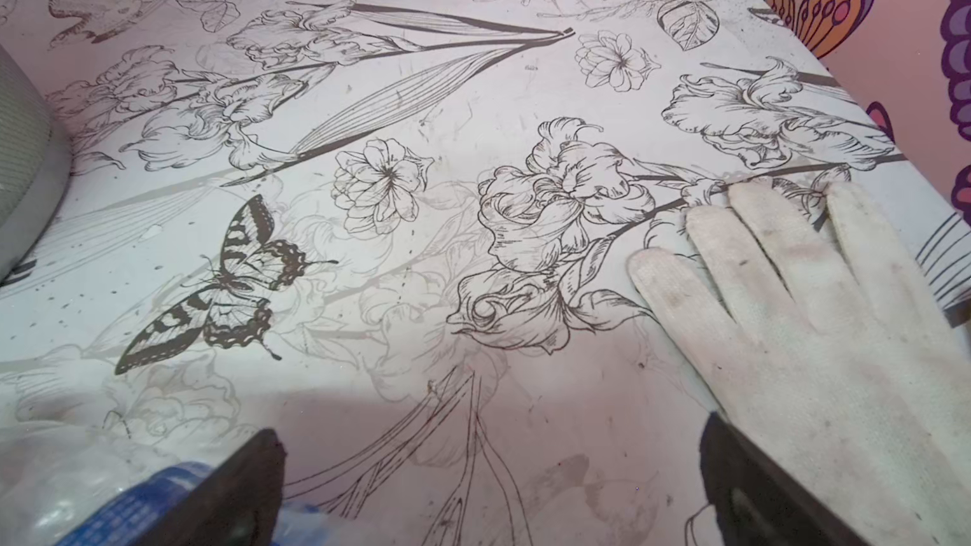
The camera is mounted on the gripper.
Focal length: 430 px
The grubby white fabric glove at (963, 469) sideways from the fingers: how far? 16.4 centimeters right
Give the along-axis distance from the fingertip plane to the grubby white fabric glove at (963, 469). about 3.5 centimeters
